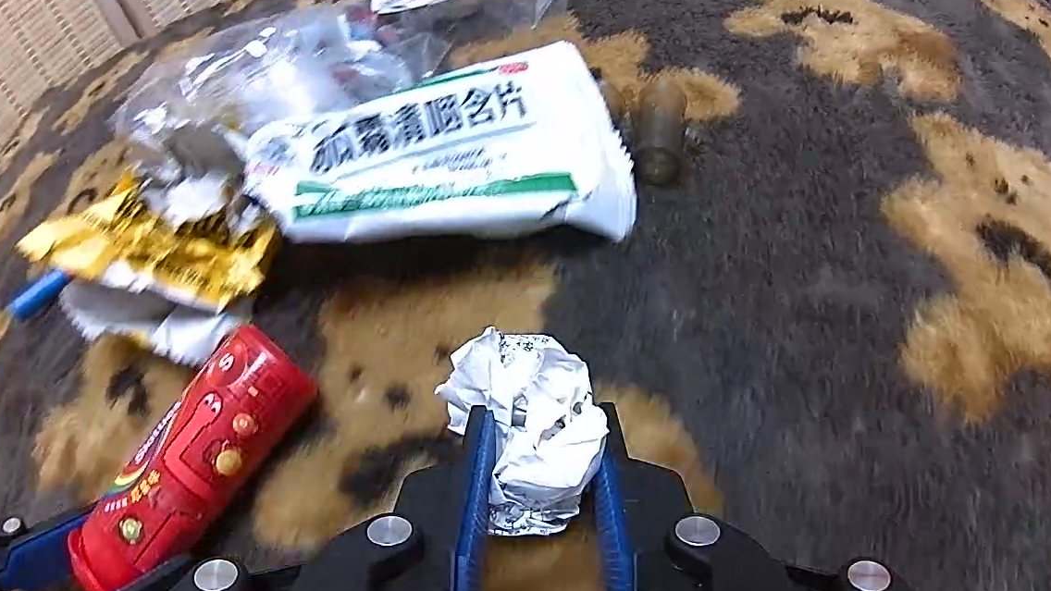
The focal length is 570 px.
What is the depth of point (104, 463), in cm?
15.3
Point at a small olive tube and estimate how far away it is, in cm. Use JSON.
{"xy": [662, 131], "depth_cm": 18.3}
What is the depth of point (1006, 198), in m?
0.141
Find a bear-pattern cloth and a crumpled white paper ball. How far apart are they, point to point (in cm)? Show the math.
Bear-pattern cloth: at (815, 233), depth ≈ 15.1 cm
Crumpled white paper ball: at (533, 427), depth ≈ 11.1 cm
Offset in the image plane ≈ 9.2 cm
Depth offset = 15.1 - 11.1 = 4.0 cm
Straight-line distance = sqrt(offset in the image plane^2 + depth offset^2) = sqrt(9.2^2 + 4.0^2) = 10.0 cm
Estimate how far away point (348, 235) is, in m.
0.147
